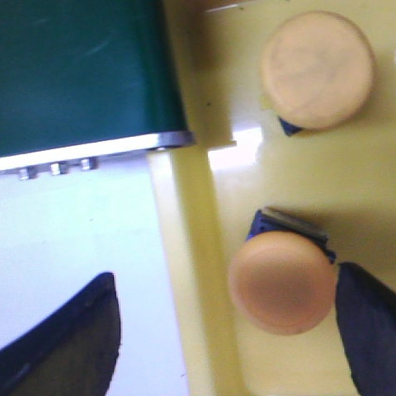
- TCP advance needed to reach the yellow tray at (x=391, y=198): 3.8 inches
- hand lateral shift for the yellow tray at (x=391, y=198): Right by 3.2 inches
